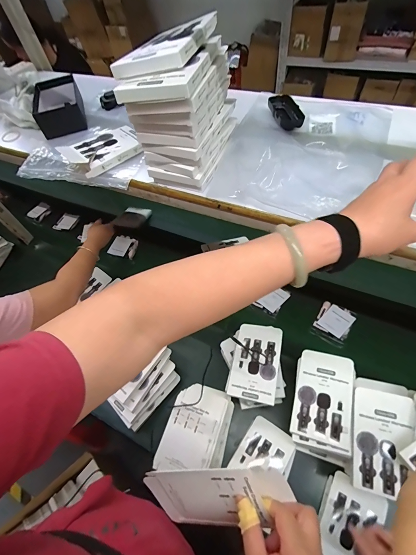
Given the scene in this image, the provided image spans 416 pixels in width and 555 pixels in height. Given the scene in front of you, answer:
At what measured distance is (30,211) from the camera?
1239mm

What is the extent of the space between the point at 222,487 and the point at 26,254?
1.105m

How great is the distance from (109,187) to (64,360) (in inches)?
16.56

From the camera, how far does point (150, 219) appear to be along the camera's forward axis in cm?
113.4

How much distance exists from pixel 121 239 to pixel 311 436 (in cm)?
88.2

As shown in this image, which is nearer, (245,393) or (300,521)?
(300,521)

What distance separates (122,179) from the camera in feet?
1.733

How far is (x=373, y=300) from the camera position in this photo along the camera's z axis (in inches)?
34.09

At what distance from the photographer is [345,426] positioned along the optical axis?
19.71 inches

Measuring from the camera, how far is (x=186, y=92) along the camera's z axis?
321 millimetres

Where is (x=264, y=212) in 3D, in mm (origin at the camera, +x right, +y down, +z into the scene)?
(92, -105, 441)

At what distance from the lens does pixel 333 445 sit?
0.494 m

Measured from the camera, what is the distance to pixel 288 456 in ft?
1.947

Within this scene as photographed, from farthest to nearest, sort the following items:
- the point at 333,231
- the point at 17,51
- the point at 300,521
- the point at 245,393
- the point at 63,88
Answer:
1. the point at 17,51
2. the point at 63,88
3. the point at 245,393
4. the point at 300,521
5. the point at 333,231

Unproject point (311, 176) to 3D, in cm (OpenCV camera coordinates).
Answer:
(17.8, -17.4, 46.8)

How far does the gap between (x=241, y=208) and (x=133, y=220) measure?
0.743 metres

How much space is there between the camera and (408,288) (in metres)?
0.809

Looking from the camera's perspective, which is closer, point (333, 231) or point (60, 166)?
point (333, 231)

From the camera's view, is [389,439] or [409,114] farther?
[409,114]

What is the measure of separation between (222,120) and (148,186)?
0.175 metres

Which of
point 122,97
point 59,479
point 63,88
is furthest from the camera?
point 59,479

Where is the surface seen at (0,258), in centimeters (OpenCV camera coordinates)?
(-79.4, -7.4, 104.1)

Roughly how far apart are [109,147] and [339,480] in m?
0.852
